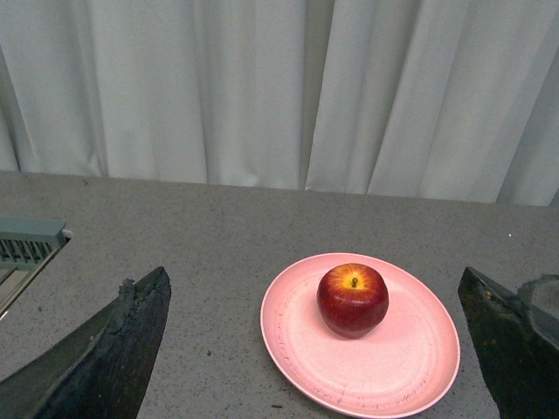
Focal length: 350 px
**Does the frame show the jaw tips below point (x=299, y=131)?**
Yes.

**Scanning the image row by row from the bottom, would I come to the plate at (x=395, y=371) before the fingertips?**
Yes.

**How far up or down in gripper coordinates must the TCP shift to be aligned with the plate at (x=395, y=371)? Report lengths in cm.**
26.6 centimetres down.

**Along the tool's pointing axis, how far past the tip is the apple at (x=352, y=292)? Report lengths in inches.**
Roughly 8.0 inches.

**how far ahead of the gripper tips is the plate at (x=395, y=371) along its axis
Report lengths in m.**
Roughly 0.160 metres.

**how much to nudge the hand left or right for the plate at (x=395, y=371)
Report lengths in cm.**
11.5 centimetres to the right.

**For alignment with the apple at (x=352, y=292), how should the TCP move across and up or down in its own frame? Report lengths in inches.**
2.7 inches to the right / 7.6 inches down.

